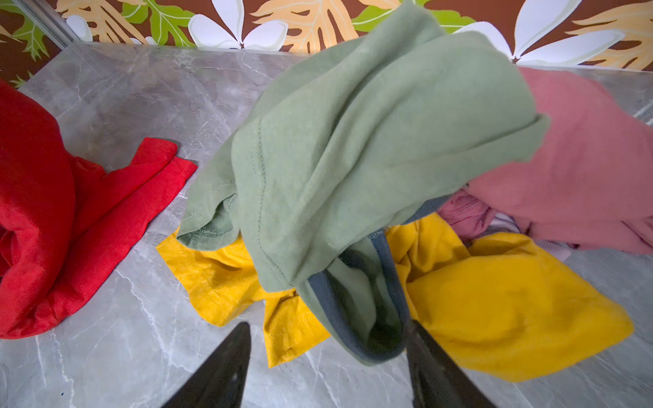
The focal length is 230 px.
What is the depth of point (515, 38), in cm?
35.2
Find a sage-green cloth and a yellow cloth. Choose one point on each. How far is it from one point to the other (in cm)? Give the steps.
Sage-green cloth: pixel (404, 111), depth ≈ 12.5 cm
Yellow cloth: pixel (518, 319), depth ≈ 15.4 cm
Difference in the image plane ≈ 14.8 cm
Depth difference = 15.4 - 12.5 = 2.9 cm
Straight-line distance = sqrt(difference in the image plane^2 + depth difference^2) = sqrt(14.8^2 + 2.9^2) = 15.1 cm
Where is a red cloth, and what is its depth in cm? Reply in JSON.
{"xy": [76, 213], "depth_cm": 29.2}
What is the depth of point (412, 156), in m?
0.12
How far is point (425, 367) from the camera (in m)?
0.07
